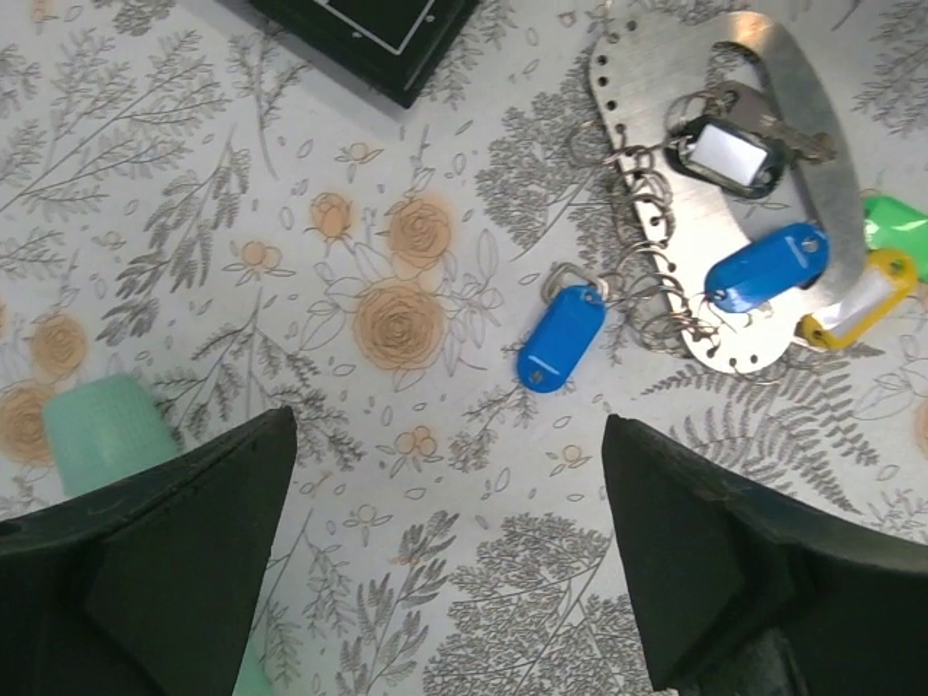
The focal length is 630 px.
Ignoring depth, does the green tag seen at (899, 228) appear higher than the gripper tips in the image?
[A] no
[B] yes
[B] yes
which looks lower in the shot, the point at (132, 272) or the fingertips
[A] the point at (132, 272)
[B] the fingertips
[B] the fingertips
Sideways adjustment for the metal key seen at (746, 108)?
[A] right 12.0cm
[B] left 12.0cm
[A] right 12.0cm
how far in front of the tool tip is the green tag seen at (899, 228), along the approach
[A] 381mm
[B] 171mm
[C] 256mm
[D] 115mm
[D] 115mm
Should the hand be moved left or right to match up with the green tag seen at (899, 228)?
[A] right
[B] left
[A] right
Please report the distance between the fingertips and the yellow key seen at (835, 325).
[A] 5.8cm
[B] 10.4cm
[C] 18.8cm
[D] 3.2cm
[C] 18.8cm
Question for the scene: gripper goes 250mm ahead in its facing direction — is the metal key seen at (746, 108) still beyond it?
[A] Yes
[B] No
[B] No
